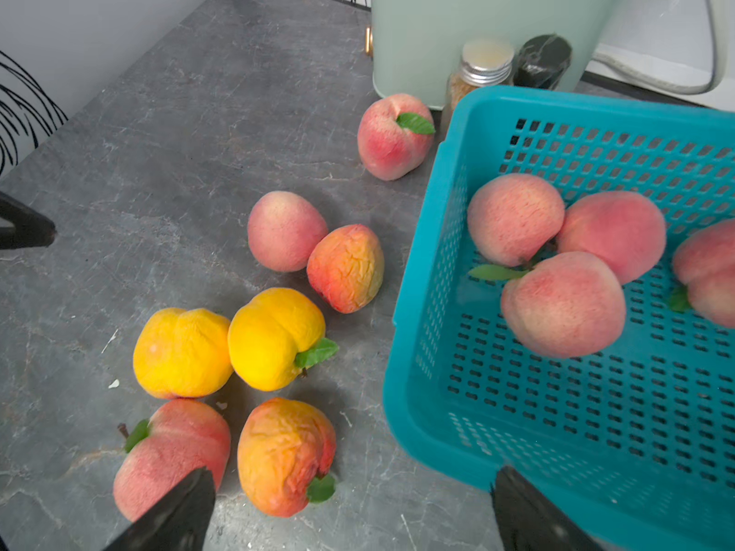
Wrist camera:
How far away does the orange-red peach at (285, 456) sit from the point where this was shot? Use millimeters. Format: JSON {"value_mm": 204}
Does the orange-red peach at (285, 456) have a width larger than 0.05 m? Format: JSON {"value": true}
